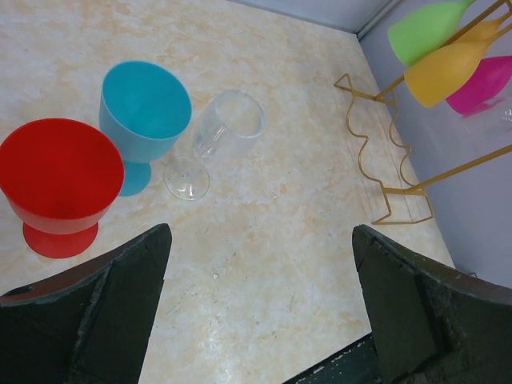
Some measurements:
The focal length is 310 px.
As pictured, are the gripper fingers to the right or the left of the red cup?
Answer: right
Is the red disc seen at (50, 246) to the right or left of the gripper in the image?
Answer: left
To head to the red disc, should the red cup move down or up in the image?
Answer: down
